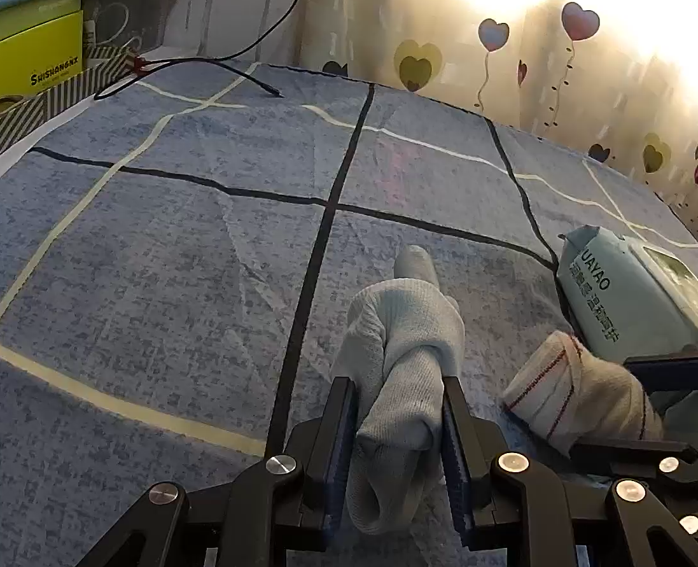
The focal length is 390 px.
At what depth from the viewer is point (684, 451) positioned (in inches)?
3.35

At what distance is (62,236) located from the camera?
0.609 ft

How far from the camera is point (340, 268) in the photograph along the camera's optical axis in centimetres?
21.2

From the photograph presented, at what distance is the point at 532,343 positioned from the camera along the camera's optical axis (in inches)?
7.92

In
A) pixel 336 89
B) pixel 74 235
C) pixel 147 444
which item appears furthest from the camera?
pixel 336 89

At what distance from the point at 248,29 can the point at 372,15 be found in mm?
219

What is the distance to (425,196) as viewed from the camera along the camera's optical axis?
0.941 feet

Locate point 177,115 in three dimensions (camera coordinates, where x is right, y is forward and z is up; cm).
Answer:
(-15.9, 30.8, 15.1)

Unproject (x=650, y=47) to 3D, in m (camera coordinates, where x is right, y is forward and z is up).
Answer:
(0.472, 0.402, 0.391)

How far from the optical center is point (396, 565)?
0.365 feet

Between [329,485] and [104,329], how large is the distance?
0.137 metres

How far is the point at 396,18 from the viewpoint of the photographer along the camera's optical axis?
0.441m

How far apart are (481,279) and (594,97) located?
504 millimetres

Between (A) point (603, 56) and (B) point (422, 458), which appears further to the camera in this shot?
(A) point (603, 56)

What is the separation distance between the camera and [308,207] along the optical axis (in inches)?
9.61

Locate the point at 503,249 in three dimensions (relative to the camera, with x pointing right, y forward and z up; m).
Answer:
(0.105, 0.252, 0.024)

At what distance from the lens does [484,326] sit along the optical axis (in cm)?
20.6

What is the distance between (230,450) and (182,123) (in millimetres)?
277

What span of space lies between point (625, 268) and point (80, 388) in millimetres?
288

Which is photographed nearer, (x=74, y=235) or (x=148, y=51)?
(x=74, y=235)

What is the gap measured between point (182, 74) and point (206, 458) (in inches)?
17.09

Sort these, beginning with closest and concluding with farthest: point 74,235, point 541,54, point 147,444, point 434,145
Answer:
point 147,444, point 74,235, point 434,145, point 541,54

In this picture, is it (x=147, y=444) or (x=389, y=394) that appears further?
(x=147, y=444)
